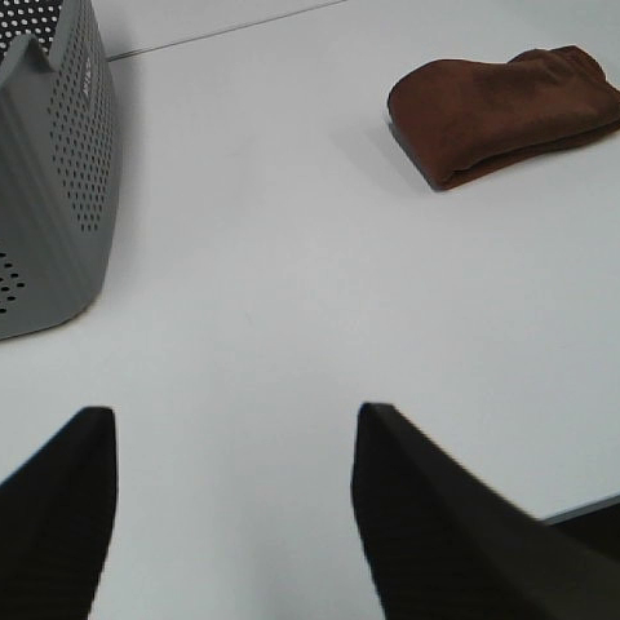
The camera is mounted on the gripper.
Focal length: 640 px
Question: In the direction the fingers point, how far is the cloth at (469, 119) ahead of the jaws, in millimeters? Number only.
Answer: 396

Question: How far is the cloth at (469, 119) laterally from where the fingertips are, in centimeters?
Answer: 18.6 to the right

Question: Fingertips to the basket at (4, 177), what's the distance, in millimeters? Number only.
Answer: 282

